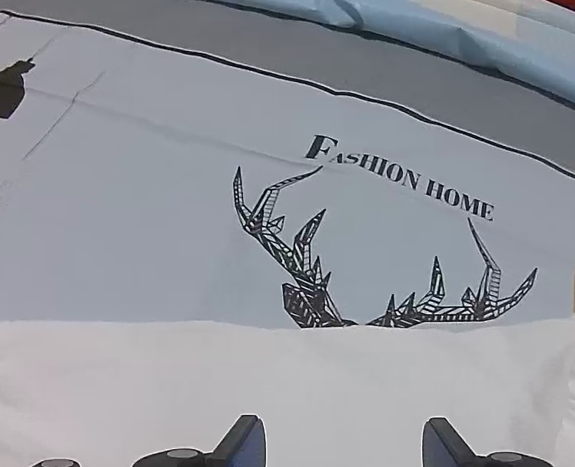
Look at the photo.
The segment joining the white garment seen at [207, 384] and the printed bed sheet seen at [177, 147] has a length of 15.9cm.
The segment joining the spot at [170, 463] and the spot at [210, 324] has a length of 18.2cm.
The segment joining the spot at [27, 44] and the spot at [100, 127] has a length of 13.4cm.
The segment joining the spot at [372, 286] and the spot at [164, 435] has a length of 13.3cm.
